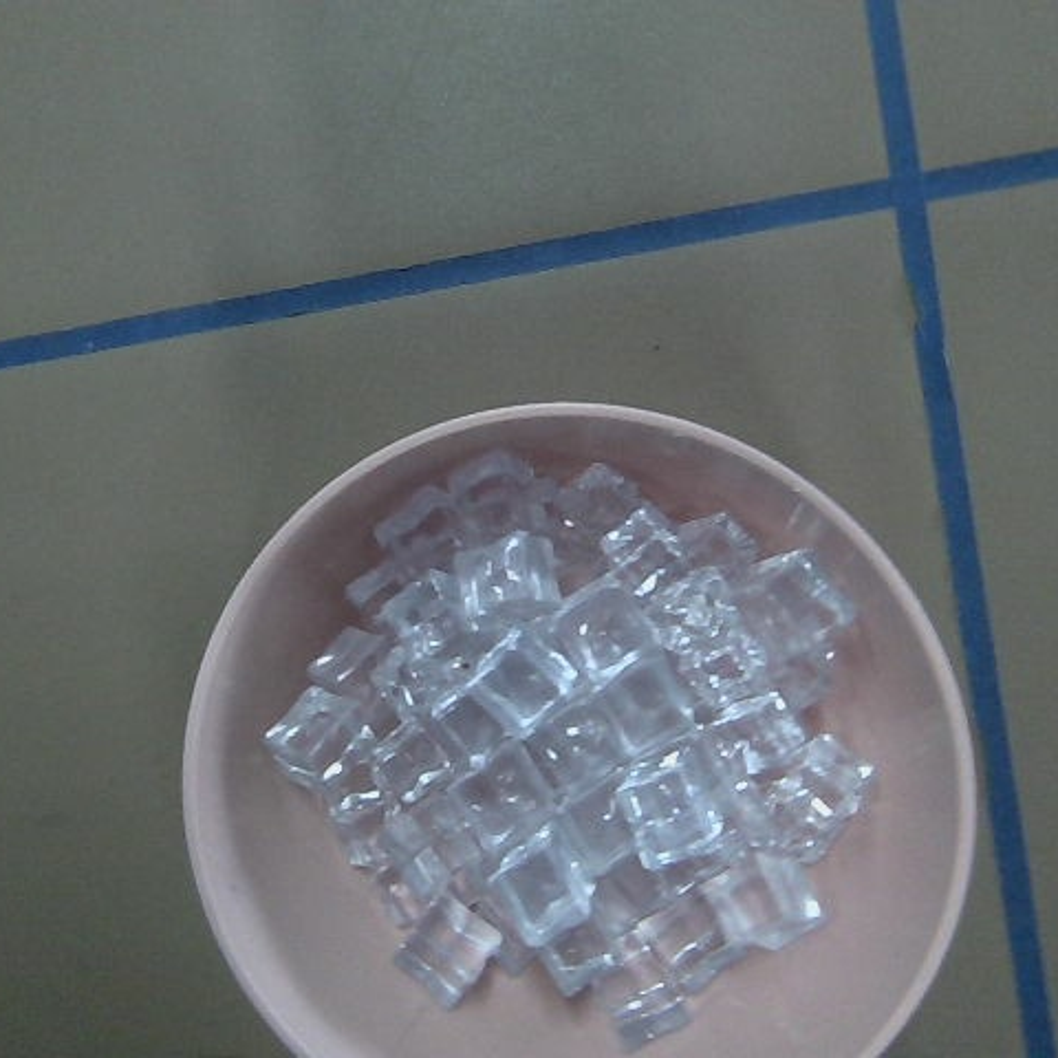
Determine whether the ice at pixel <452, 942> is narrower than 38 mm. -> yes
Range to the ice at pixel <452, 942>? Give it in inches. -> 12.6 in
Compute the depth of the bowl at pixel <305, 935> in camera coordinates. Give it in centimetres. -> 30.0 cm
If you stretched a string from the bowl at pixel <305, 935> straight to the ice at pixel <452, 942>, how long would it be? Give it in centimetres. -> 4.8 cm
